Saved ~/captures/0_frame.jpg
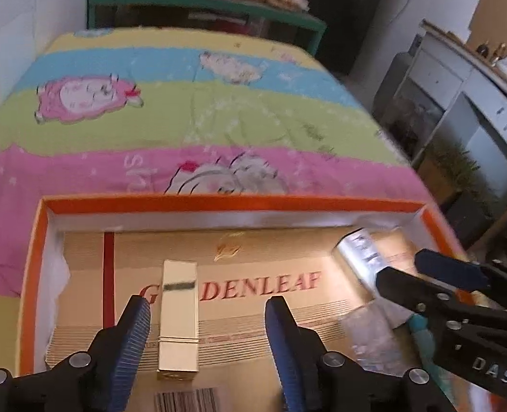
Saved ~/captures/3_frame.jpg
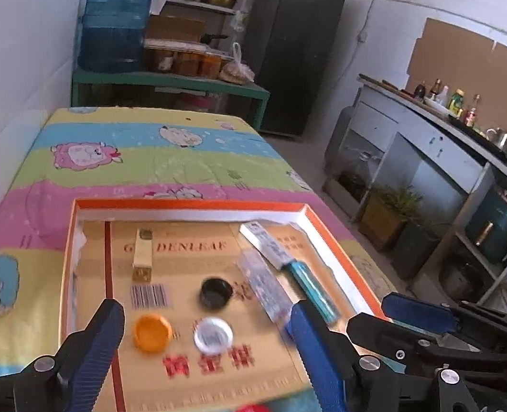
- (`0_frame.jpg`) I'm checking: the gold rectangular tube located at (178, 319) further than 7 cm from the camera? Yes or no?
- yes
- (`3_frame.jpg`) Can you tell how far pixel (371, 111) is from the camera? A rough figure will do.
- The camera is 146 cm from pixel (371, 111).
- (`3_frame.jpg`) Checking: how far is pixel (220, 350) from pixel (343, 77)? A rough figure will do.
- Looks like 249 cm.
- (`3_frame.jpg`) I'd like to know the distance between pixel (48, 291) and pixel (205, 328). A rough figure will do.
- That's roughly 15 cm.
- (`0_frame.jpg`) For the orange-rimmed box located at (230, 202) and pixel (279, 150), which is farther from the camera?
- Pixel (279, 150) is the more distant one.
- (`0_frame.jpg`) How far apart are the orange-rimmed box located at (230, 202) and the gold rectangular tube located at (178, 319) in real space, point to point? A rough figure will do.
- I'd say 8 cm.
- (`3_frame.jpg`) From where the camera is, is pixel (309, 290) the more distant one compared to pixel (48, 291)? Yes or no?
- yes
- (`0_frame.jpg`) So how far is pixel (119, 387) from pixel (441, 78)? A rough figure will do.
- Close to 152 cm.
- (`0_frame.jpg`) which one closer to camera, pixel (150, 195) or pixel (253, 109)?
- It's pixel (150, 195).
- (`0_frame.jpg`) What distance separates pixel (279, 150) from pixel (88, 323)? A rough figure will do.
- About 22 cm apart.
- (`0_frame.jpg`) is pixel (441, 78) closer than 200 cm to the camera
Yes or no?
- yes
